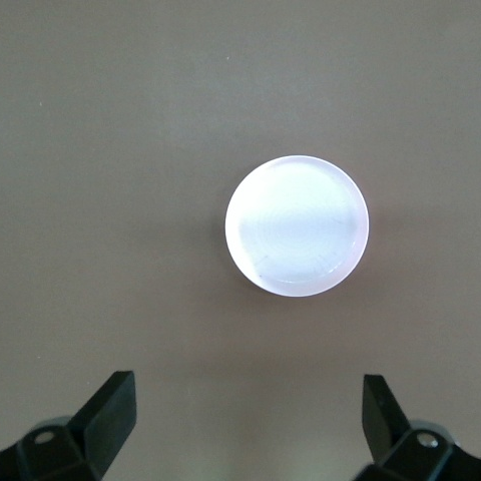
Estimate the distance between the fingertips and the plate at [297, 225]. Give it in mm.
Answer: 365 mm
